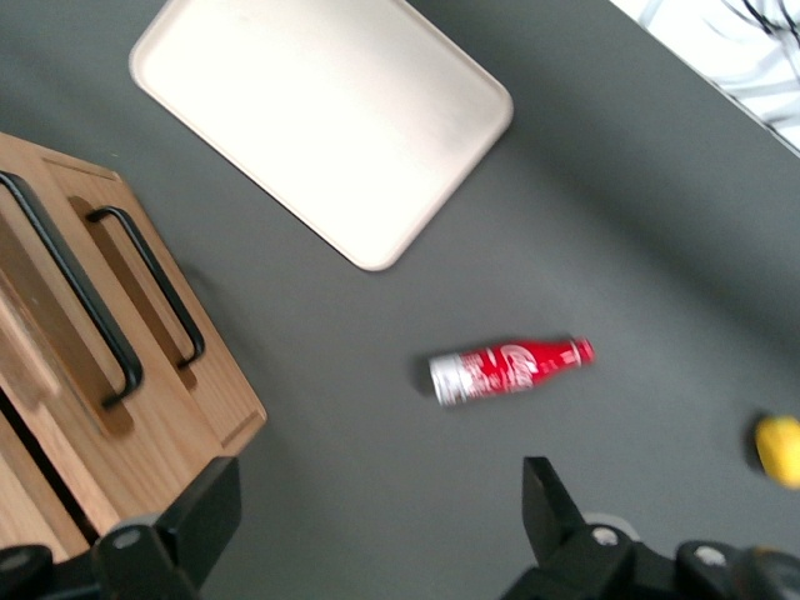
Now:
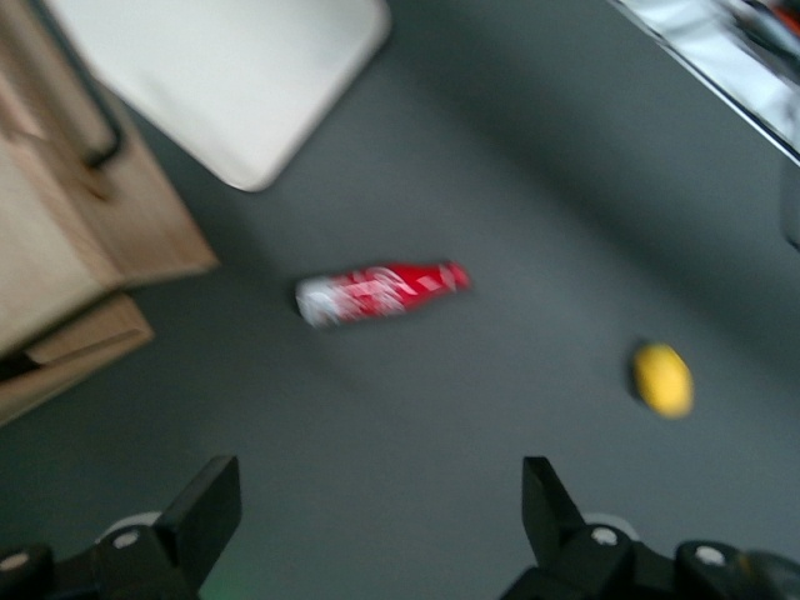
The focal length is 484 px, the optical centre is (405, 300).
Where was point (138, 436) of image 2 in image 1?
[251, 521]
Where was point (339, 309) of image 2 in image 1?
[468, 386]
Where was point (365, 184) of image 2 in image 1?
[490, 262]
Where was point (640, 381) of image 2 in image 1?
[762, 451]
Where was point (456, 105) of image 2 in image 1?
[578, 187]
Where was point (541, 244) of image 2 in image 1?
[660, 317]
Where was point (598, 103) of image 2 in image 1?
[710, 184]
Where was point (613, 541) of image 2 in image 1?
on the gripper
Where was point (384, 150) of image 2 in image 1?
[508, 230]
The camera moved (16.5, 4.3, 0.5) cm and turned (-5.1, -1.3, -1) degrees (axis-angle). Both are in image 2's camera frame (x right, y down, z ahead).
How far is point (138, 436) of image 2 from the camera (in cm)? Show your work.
Match in image 1: (251, 521)
Lens distortion: small
Corrected for the turn = (251, 521) rotated by (5.1, 1.3, 1) degrees = (265, 467)
Disparity in x = 265 - 138 = 127 px
Pixels from centre = 265 - 405 = -140 px
Depth = (focal length * move right - pixels from centre * move ahead) / disparity = (484 * 16.5 - (-140) * 0.5) / 127 = (7986 - (-70)) / 127 = 8056 / 127 = 63.4 cm
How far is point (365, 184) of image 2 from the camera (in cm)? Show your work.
Match in image 1: (490, 262)
Lens distortion: small
Corrected for the turn = (490, 262) rotated by (5.1, 1.3, 1) degrees = (503, 220)
Disparity in x = 503 - 365 = 138 px
Pixels from centre = 503 - 405 = 98 px
Depth = (focal length * move right - pixels from centre * move ahead) / disparity = (484 * 16.5 - 98 * 0.5) / 138 = (7986 - 49) / 138 = 7937 / 138 = 57.5 cm
